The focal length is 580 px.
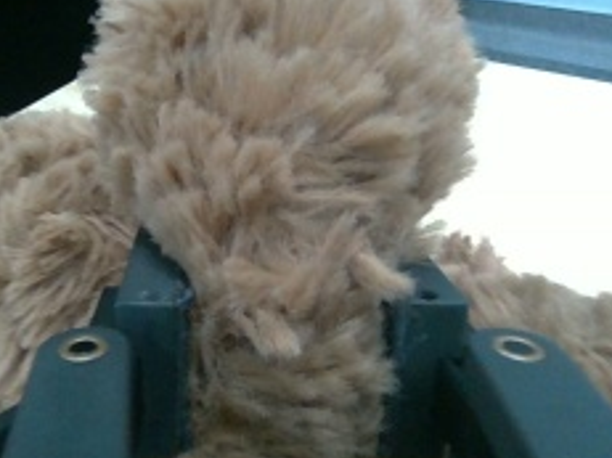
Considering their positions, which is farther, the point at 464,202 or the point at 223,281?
the point at 464,202

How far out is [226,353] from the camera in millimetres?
77

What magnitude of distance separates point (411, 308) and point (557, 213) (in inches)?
9.37

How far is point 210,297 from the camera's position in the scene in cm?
7.5

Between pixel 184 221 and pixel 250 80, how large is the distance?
0.02 metres

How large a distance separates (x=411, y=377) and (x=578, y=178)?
0.858ft

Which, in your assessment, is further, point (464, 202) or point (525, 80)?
point (525, 80)

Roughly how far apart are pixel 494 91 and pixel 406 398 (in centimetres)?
33.3

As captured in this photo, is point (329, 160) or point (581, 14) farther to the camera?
point (581, 14)

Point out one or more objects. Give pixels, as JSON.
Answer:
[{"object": "narrow furry limb", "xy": [292, 342]}]

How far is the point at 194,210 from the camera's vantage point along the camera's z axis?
76 millimetres

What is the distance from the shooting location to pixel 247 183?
0.249ft

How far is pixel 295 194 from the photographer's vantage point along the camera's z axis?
0.08 metres

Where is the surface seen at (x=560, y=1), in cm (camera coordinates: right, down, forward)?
(69.6, -63.6, 171.6)

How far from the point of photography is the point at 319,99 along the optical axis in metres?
0.08

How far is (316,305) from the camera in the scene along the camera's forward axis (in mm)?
77

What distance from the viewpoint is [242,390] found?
0.08 m

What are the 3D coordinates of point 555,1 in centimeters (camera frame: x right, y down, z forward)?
(68.7, -64.1, 172.6)
